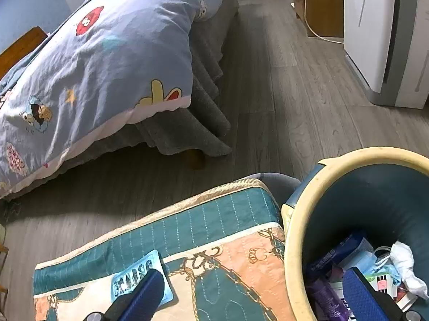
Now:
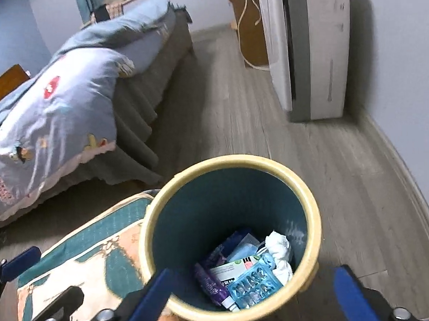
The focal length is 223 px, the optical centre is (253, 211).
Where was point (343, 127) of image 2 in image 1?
[425, 121]
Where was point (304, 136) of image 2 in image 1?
[392, 124]
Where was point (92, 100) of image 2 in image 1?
[164, 31]
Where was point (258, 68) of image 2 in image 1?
[326, 39]
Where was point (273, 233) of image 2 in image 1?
[398, 242]
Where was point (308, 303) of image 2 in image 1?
hidden
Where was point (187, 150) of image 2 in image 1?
[257, 119]
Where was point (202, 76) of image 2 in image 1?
[258, 39]
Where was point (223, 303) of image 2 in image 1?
out of view
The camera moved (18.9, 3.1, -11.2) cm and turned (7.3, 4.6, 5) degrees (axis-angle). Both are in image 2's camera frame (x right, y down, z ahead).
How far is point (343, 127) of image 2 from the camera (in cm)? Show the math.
Match in image 1: (425, 121)
Lens distortion: too large to triangulate
Estimated depth ≈ 75.4 cm
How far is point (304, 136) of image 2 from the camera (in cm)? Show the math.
Match in image 1: (392, 124)
Lens distortion: too large to triangulate
Estimated depth ≈ 74.8 cm
